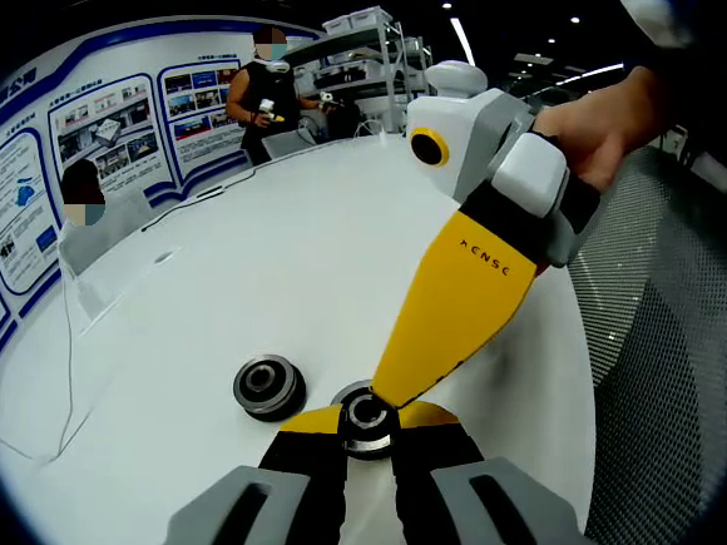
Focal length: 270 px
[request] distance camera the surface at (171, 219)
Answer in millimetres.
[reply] 650 mm
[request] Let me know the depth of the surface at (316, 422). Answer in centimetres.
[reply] 9.0 cm
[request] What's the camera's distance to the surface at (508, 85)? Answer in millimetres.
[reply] 4716 mm
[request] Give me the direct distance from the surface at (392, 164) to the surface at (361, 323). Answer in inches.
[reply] 22.2 in
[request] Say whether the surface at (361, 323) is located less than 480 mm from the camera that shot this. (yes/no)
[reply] yes
